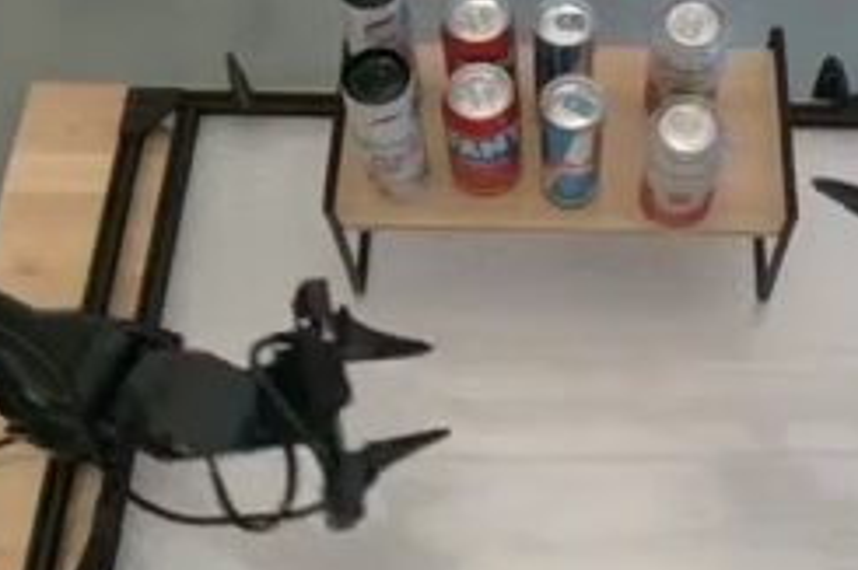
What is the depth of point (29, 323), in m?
0.736
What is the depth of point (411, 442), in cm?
82.1
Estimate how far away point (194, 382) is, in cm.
69.5
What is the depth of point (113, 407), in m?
0.727
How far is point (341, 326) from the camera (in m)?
0.832
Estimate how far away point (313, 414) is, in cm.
75.0
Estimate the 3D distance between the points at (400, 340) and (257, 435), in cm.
13.4
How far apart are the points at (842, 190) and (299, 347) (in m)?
0.385
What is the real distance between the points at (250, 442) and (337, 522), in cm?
8.3
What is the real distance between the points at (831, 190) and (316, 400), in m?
0.378
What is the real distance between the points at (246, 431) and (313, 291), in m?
0.113
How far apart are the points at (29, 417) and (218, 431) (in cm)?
29.4
